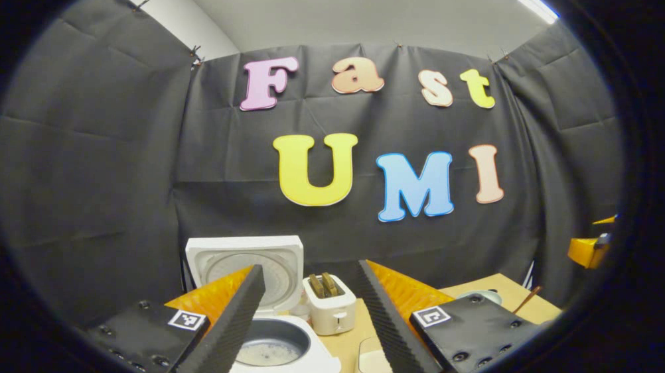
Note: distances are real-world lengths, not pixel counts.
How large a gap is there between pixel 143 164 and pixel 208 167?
309 mm

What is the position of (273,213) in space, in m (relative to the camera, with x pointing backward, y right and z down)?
(-0.838, -0.238, 0.127)

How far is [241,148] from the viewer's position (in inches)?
33.81

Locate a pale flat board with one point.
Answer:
[373,366]

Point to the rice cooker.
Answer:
[281, 352]

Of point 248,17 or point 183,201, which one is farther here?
point 248,17

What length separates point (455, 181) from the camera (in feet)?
2.72

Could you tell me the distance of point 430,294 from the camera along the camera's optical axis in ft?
0.31

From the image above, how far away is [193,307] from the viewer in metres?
0.07

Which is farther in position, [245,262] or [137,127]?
[137,127]

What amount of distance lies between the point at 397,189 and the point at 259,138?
2.109ft

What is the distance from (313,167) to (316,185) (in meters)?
0.09

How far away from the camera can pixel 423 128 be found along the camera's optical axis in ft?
2.90

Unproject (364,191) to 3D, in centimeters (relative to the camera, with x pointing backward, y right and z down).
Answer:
(-85.9, 12.9, 2.6)

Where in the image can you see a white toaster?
(332, 309)

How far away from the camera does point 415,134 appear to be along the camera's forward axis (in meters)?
0.88

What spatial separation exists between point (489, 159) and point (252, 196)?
1107 mm

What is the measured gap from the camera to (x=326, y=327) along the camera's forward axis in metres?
0.50

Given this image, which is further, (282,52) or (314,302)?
(282,52)

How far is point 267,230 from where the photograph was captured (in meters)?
0.83
